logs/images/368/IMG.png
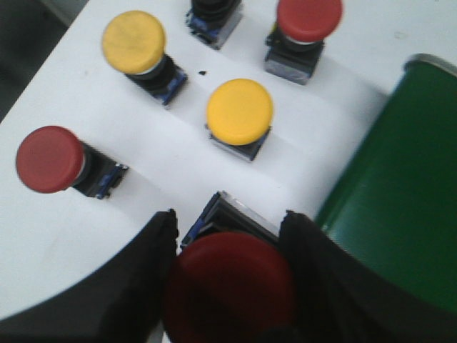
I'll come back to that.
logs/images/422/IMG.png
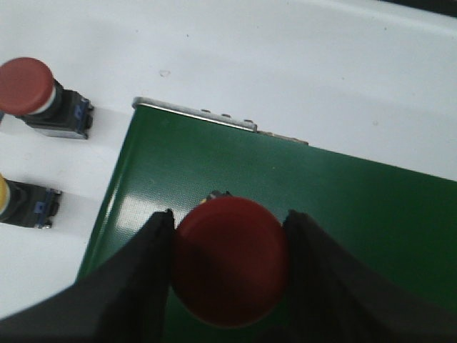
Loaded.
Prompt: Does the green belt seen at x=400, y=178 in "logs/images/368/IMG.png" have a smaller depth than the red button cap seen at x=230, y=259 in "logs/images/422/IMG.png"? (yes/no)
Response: No

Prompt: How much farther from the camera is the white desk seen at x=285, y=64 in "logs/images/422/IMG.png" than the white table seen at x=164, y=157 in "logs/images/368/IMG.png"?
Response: 0.044 m

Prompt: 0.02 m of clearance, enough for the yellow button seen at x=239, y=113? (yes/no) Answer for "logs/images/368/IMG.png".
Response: No

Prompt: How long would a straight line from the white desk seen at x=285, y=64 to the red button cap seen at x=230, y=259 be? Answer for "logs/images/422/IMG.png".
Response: 0.245 m

